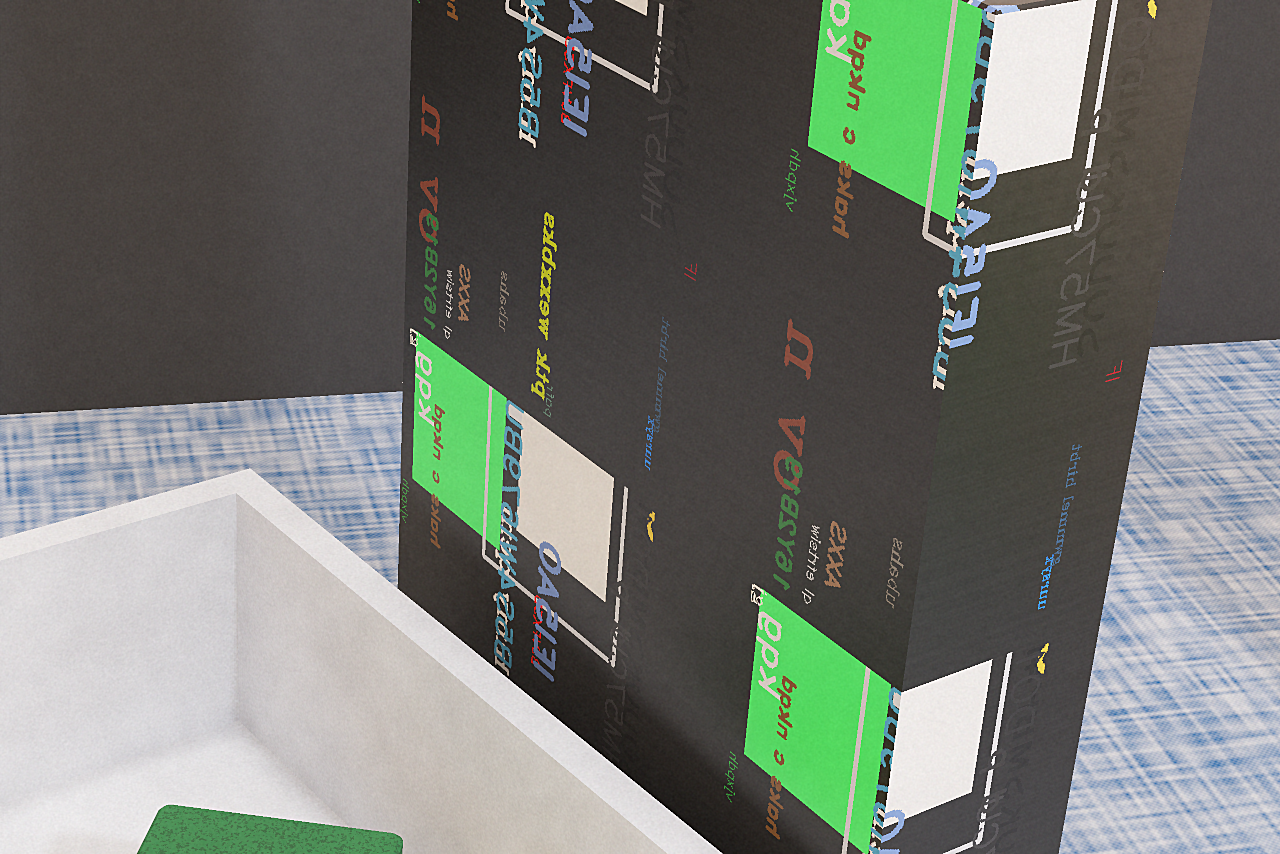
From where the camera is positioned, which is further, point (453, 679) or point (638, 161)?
point (453, 679)

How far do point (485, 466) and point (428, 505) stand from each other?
3.4cm

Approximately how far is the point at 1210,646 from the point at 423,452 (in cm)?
27.5

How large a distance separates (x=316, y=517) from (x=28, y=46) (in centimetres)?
17.5

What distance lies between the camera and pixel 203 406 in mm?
848

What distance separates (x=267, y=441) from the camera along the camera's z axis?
829 mm

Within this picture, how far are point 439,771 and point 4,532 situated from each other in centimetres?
23.4

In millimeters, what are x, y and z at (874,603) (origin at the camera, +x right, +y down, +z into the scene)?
(45, 34, 474)

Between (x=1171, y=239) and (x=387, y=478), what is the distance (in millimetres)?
318

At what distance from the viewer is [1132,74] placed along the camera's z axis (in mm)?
437

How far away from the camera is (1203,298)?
3.084ft

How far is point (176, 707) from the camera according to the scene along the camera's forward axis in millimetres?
662

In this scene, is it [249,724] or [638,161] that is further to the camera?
[249,724]

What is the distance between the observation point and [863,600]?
476 mm

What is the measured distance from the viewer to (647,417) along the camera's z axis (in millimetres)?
525

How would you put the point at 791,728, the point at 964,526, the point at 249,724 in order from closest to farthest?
the point at 964,526
the point at 791,728
the point at 249,724

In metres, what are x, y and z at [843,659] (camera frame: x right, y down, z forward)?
(0.040, 0.046, 0.486)

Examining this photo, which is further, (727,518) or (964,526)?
(727,518)

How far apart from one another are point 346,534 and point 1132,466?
10.90 inches

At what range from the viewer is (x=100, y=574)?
0.63 m

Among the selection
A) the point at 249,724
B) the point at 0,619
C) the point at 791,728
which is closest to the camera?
the point at 791,728

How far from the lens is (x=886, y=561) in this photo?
1.534 ft

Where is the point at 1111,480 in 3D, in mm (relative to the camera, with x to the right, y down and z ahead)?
(93, 11, 484)
